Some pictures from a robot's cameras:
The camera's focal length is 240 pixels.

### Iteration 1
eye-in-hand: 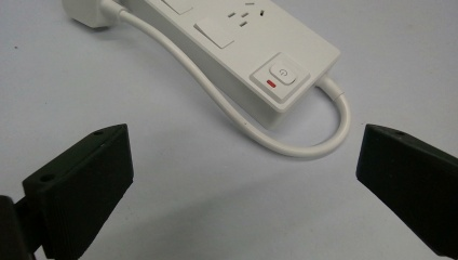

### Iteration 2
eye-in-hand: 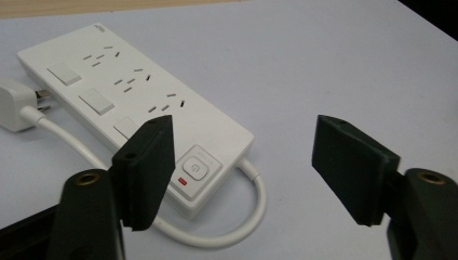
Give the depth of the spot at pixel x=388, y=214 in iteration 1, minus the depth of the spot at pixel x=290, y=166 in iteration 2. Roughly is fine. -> -7 centimeters
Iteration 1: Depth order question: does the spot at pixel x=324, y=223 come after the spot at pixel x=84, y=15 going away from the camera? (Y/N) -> N
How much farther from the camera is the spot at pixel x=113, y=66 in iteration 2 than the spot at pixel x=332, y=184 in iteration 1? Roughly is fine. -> 6 centimeters
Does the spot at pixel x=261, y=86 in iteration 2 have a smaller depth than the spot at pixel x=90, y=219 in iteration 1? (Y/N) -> N
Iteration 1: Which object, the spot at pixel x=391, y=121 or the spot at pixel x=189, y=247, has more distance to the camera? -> the spot at pixel x=391, y=121
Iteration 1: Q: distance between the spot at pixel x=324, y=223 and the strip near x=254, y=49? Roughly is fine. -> 13 centimeters
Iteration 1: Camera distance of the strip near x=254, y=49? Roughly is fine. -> 17 centimeters
